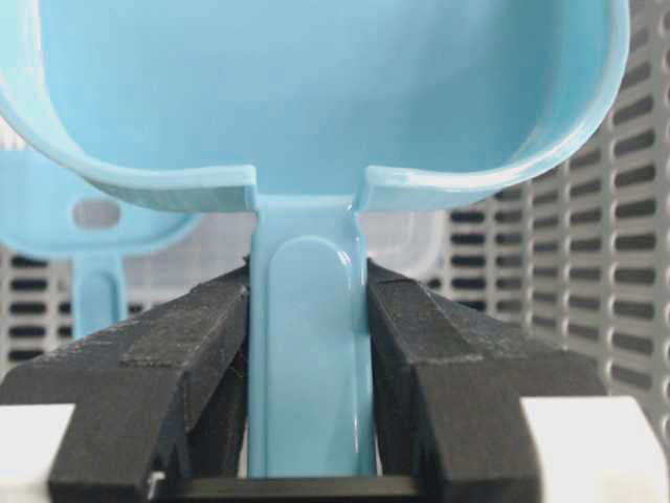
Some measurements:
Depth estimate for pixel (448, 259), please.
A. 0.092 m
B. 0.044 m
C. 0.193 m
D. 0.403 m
D
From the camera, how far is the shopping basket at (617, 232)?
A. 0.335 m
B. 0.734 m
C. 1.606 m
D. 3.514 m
A
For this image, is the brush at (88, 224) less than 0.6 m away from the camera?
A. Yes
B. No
A
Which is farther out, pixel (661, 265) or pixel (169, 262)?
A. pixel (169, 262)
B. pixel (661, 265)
A
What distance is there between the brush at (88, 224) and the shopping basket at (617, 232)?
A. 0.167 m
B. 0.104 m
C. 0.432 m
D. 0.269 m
D
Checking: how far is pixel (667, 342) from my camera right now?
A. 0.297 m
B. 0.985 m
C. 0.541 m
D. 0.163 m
A
